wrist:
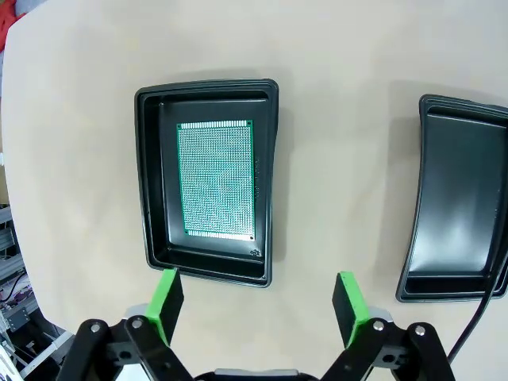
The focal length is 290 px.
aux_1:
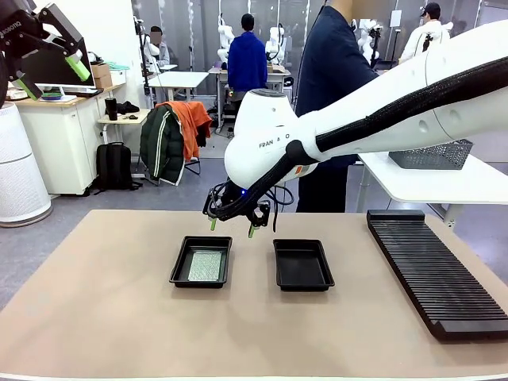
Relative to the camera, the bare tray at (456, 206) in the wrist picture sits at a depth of twenty-three centimetres.
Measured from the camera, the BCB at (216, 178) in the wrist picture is twenty-eight centimetres away.
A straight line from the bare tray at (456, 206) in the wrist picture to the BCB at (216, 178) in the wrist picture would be twenty-five centimetres long.
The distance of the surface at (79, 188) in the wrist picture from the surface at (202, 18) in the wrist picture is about twenty-six centimetres.
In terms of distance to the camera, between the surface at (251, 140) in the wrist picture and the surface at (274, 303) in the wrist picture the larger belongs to the surface at (274, 303) in the wrist picture.
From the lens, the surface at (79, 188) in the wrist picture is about thirty-three centimetres away.
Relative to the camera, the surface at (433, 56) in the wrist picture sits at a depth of twenty centimetres.
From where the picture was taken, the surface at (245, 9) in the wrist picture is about twenty-three centimetres away.
